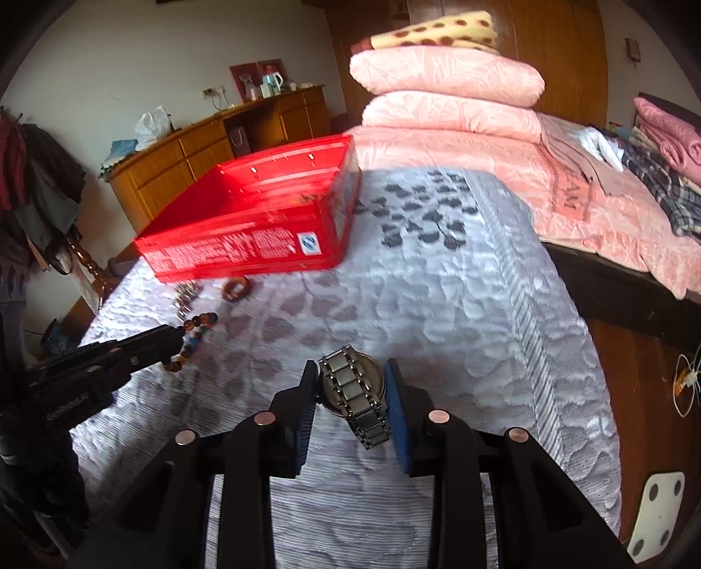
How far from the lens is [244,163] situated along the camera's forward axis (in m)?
0.383

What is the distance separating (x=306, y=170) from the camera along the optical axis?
38.9 cm

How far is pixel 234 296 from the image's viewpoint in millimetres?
231

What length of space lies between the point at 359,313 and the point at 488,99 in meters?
0.874

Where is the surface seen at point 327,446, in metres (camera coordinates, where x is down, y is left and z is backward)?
(0.083, 0.013, -0.134)

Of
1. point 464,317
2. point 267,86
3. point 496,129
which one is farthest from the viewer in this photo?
point 267,86

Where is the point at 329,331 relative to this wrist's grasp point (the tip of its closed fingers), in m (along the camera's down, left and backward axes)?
(-0.013, 0.016, -0.063)

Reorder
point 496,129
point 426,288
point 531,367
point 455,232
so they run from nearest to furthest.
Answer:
point 531,367
point 426,288
point 455,232
point 496,129

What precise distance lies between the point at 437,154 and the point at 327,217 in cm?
58.4

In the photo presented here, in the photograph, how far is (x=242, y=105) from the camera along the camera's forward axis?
1494mm

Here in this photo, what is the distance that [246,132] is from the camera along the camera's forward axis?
71.93 inches

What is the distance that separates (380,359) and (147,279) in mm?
337

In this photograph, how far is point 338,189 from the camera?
233 millimetres

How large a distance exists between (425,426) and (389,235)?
0.215 m

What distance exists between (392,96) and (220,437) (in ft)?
3.303

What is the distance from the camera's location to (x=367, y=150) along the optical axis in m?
0.705

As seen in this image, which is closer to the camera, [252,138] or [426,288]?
[426,288]

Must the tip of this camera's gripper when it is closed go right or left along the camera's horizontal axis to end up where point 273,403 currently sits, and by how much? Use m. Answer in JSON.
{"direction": "left", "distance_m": 0.029}

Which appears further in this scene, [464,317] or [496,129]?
[496,129]

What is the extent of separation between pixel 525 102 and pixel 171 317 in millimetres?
1028

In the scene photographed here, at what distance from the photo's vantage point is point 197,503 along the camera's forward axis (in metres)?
0.045

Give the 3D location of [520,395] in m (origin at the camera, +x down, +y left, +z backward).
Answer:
(0.059, -0.102, -0.131)

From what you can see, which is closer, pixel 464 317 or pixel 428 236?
pixel 464 317

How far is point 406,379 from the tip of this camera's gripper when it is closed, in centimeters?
4.4

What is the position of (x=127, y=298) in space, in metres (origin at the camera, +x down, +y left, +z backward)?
(0.000, 0.311, -0.280)

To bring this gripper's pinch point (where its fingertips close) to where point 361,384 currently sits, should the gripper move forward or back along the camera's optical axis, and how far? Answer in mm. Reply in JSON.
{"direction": "back", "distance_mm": 18}

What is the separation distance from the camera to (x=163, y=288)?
27.6 centimetres
